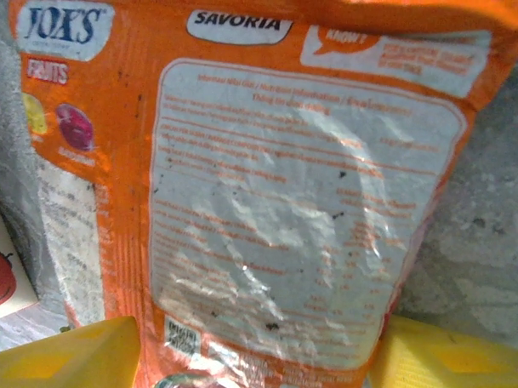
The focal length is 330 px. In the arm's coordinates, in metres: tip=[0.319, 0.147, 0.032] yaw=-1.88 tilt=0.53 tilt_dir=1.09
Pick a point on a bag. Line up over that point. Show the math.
Bag: pixel (271, 204)
Spot straight below the gripper: (250, 330)
Gap right in the image ≈ 0.011 m
Gap up in the image ≈ 0.042 m
Image right, in the arm's axes = (cos(yaw), sin(yaw)) = (cos(-1.88), sin(-1.88)) = (-0.304, -0.953)
Image up, in the arm's axes = (-sin(yaw), cos(yaw)) = (0.953, -0.304)
Move = gap right · image right + gap up · image up = 0.011 · (-0.304, -0.953) + 0.042 · (0.953, -0.304) = (0.037, -0.023) m
Target = tip + move = (0.319, 0.147) + (0.037, -0.023) = (0.356, 0.124) m
Length of the move = √(0.037² + (-0.023)²) = 0.044 m
Lined up to begin with (within 0.02 m)? 0.044 ≥ 0.02, so no
